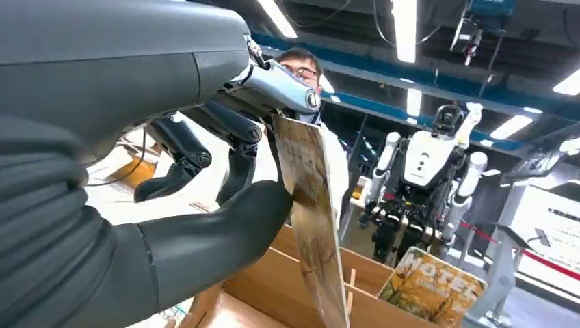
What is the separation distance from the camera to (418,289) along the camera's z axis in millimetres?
220

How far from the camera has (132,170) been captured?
640 millimetres

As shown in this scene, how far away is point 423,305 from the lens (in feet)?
0.721

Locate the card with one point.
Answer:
[310, 219]

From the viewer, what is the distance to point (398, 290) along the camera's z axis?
22.3cm

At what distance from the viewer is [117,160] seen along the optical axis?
63.6cm

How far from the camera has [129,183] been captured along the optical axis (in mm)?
643

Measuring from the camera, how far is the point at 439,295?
0.216 m
